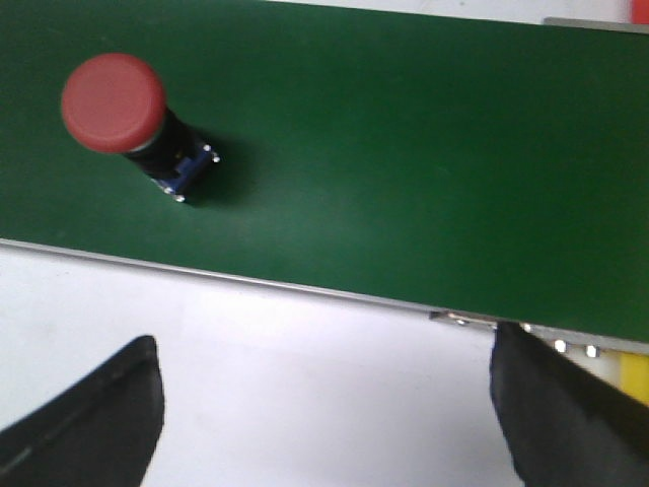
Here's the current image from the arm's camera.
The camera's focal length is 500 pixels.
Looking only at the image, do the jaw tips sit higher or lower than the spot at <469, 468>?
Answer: higher
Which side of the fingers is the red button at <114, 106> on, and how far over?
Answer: 0.076m left
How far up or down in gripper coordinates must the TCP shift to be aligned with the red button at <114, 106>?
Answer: 0.050m up
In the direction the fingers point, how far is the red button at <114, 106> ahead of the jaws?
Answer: 0.083m
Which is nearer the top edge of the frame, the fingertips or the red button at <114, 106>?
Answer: the red button at <114, 106>
